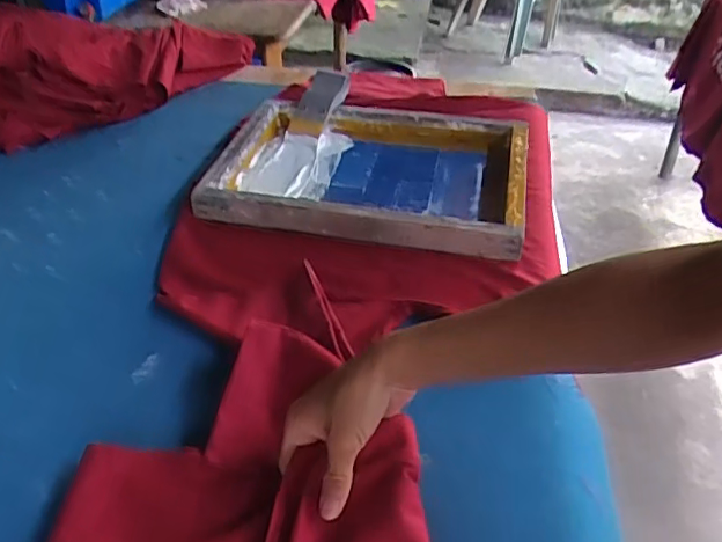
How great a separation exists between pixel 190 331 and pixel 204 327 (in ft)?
0.047

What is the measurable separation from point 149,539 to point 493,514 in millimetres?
260

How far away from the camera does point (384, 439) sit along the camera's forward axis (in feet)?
1.683

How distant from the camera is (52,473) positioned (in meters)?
0.544

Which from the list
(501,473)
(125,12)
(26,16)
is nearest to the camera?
(501,473)

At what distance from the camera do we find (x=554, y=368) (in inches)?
18.53

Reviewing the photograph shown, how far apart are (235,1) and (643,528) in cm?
175.2

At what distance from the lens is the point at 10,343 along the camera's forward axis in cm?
66.3

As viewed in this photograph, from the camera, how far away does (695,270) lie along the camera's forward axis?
40.9 cm

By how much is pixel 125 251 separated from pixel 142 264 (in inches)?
1.70

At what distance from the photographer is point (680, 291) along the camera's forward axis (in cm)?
41.3

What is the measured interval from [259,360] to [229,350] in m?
0.071

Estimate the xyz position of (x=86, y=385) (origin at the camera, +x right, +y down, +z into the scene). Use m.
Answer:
(-0.257, 0.107, 0.622)

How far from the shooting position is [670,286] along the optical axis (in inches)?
16.35

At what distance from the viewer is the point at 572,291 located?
1.452 feet

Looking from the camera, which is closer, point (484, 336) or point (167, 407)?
point (484, 336)

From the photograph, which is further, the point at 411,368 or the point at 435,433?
the point at 435,433

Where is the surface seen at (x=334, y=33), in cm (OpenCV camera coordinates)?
(-9.8, -89.2, 249.0)

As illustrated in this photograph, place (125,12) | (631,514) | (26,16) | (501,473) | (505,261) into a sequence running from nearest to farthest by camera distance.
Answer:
(501,473) < (505,261) < (26,16) < (631,514) < (125,12)

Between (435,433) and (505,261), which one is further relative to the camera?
(505,261)

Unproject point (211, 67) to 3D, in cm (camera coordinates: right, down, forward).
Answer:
(-25.9, -35.0, 114.5)

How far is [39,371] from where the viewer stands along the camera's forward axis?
63.5cm

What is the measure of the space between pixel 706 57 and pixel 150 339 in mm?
2048
